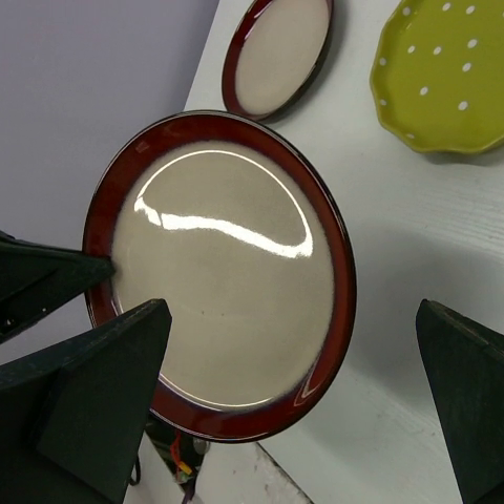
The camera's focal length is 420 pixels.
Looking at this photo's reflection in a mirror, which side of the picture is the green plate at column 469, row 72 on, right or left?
Left.
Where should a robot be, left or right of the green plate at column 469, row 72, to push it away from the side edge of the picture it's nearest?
Right.
